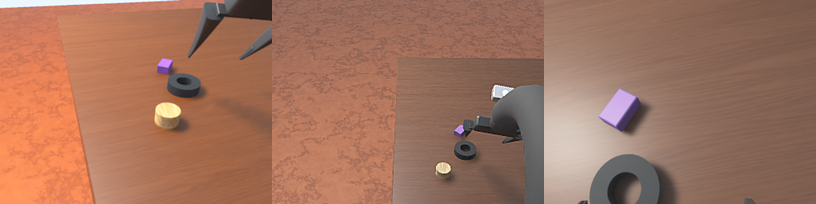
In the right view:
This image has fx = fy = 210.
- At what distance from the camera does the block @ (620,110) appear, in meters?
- That's 0.233m.
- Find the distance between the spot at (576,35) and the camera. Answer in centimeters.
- 31.7cm, roughly.
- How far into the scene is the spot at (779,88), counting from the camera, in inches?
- 9.8in or so.
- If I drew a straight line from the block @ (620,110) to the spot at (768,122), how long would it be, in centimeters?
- It's about 16.1cm.
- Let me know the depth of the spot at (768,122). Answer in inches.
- That's 9.1in.
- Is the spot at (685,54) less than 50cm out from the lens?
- yes
